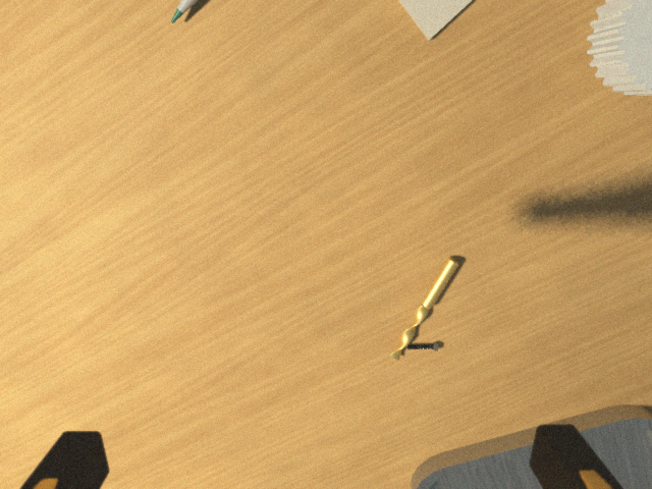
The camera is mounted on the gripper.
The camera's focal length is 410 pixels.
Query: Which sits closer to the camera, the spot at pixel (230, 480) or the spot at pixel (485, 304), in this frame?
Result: the spot at pixel (485, 304)
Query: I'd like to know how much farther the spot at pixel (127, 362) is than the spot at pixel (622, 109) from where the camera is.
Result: 5.9 centimetres
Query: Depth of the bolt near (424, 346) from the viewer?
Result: 24.6 centimetres
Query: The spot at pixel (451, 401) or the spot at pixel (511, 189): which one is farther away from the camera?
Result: the spot at pixel (451, 401)
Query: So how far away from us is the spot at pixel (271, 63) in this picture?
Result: 20.0 centimetres
